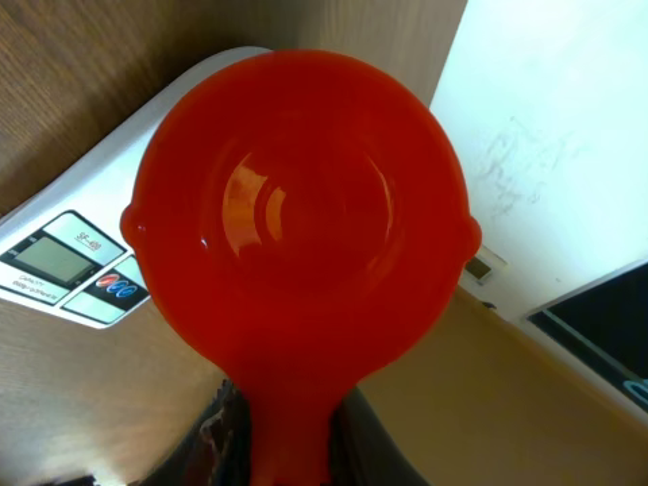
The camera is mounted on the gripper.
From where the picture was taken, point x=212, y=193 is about 8.8cm away.
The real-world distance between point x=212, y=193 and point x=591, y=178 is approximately 63.4cm.
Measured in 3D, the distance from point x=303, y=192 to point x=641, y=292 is 84.2cm.
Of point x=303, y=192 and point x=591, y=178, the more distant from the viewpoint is point x=591, y=178.
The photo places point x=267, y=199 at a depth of 9.1cm.
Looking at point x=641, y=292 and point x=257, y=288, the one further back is point x=641, y=292.
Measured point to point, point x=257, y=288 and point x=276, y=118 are 3.5cm apart.
